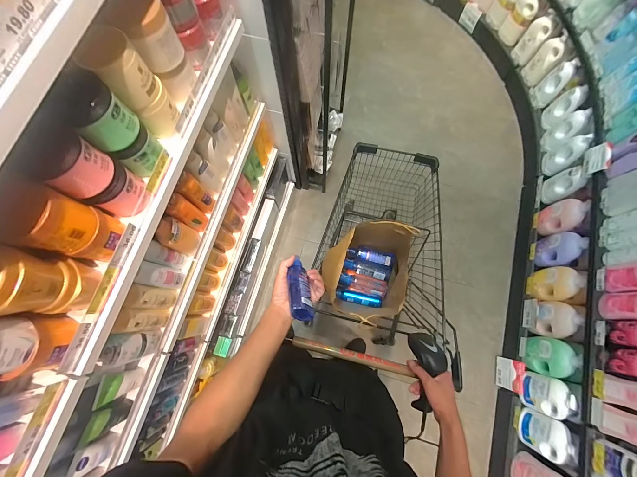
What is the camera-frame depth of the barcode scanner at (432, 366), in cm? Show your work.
Edge pixels: (425, 332), (430, 412)
True span across the view ≈ 19.6 cm
Span in the image = √((430 - 425)² + (412 - 332)²) = 80 px
Focal length ≈ 270 px
Depth = focal length · true span / span in the image = 270 · 19.6 / 80 = 66.2 cm
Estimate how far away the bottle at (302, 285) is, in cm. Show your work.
Edge pixels: (295, 257), (306, 323)
True span across the view ≈ 15.2 cm
Span in the image = √((306 - 295)² + (323 - 257)²) = 67 px
Depth = focal length · true span / span in the image = 270 · 15.2 / 67 = 61.3 cm
